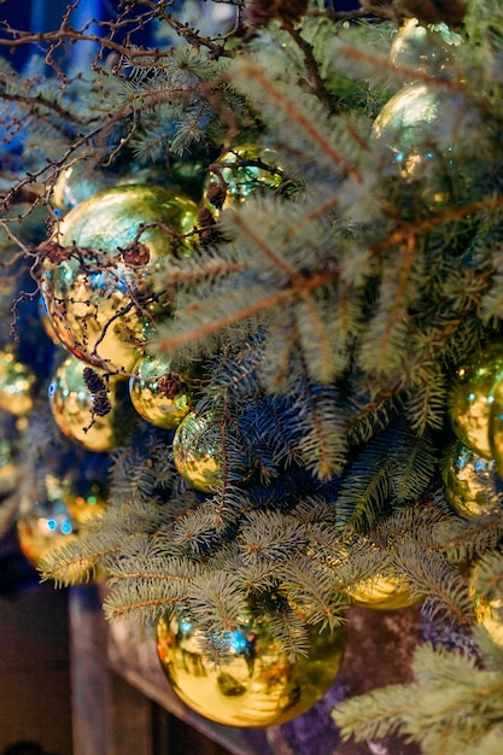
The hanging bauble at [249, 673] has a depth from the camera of 902 millimeters.
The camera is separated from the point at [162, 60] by 943 millimeters.
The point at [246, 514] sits 921 millimeters from the camera.
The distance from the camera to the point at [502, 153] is 741 millimeters.
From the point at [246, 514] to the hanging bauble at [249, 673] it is 124 millimeters.
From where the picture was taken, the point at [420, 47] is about 771 millimeters away.
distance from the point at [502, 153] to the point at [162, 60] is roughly 331 millimeters
